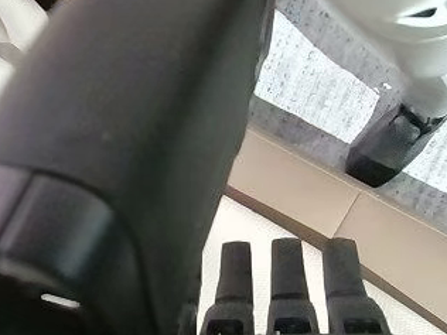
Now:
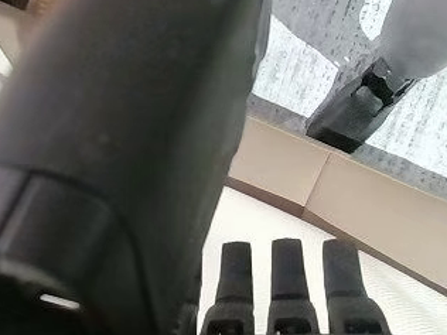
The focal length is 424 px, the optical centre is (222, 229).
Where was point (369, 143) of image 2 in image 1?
[410, 174]
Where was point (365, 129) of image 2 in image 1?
[403, 157]
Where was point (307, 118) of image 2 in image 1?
[349, 145]
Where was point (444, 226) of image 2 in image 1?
out of view
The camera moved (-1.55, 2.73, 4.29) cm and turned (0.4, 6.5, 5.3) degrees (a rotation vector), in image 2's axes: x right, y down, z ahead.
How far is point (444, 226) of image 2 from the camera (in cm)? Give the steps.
In image 1: out of view, so can't triangulate
Depth by eye ≈ 37.7 cm
